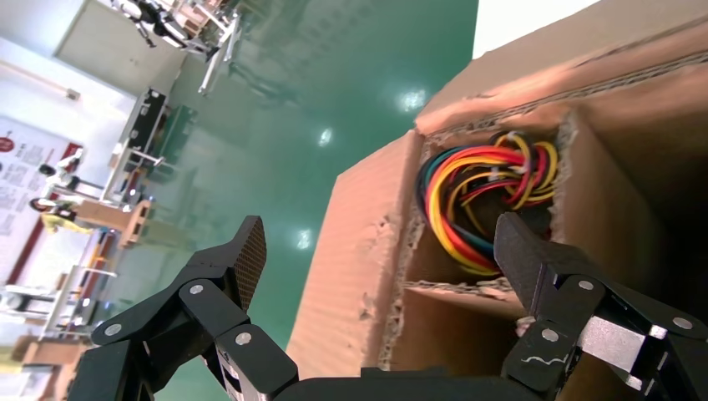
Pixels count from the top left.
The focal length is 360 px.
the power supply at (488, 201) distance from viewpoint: 22.5 centimetres
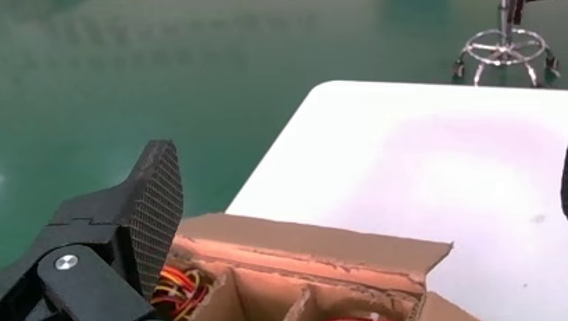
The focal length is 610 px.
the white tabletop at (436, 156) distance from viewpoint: 105.8 centimetres
